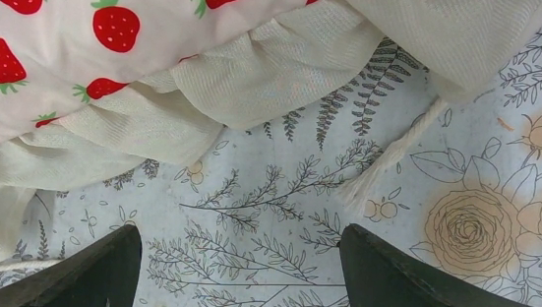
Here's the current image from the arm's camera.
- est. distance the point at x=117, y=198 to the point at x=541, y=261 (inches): 9.3
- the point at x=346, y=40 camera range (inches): 6.0
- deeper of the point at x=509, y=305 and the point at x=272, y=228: point at x=272, y=228
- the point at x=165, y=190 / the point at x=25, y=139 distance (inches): 3.7
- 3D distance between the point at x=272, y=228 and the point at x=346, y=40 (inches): 4.7
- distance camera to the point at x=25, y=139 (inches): 7.4
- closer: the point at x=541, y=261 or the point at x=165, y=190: point at x=541, y=261
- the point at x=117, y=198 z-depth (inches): 10.8
